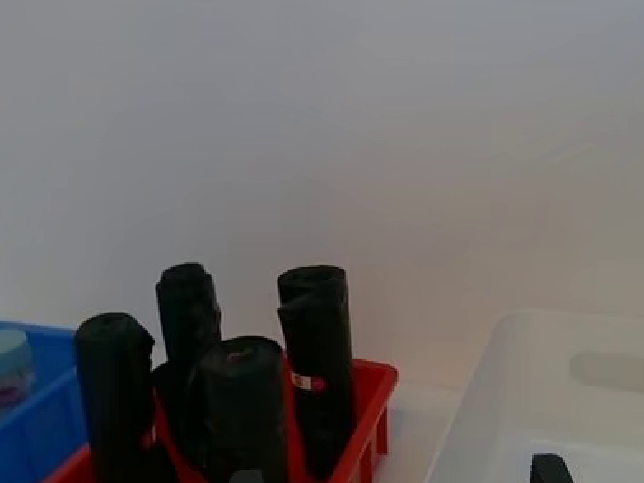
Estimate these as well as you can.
Looking at pixel (x=126, y=177) and pixel (x=386, y=465), what sits nearer the lens is pixel (x=386, y=465).
Of pixel (x=537, y=315) and pixel (x=221, y=282), the more remote from the camera is pixel (x=221, y=282).
The z-distance from the camera to pixel (x=389, y=350) is 61.3 cm.
